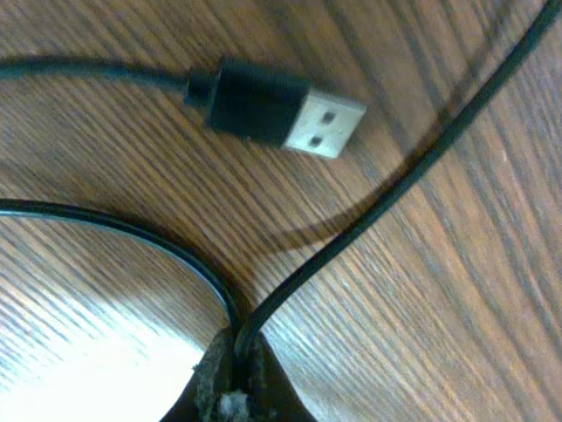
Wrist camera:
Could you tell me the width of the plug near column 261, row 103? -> 1.4 cm.
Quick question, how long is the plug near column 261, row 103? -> 3.6 cm.
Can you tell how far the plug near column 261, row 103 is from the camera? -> 7.6 cm.
